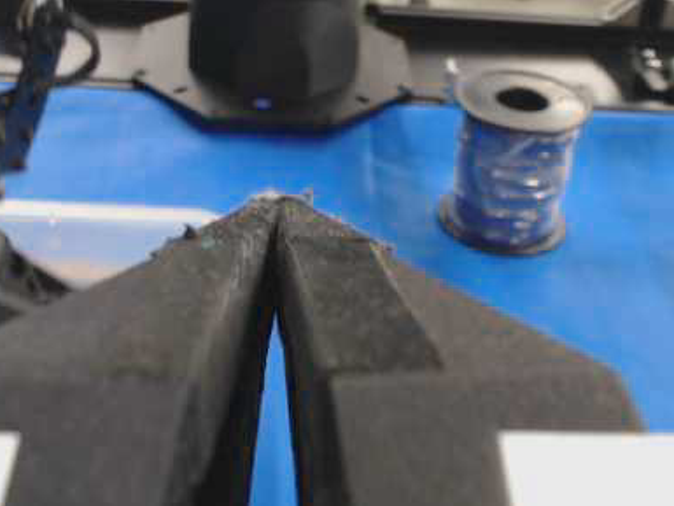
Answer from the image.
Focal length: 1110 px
Tell which is farther away: pixel 4,282 or pixel 226,130.
Pixel 226,130.
Can you tell how far pixel 245,56 is from the camera in centimetres? Don't use digits.
Sixty-nine centimetres.
Which is farther from the spot the photo was taken from, pixel 240,34 or pixel 39,65?
Pixel 240,34.
closest to cam between pixel 268,90 and pixel 527,168?
Pixel 527,168.
Estimate the distance that separates pixel 39,65 and pixel 240,34. (Unit: centimetres) Don't use digits.
Twenty-eight centimetres.
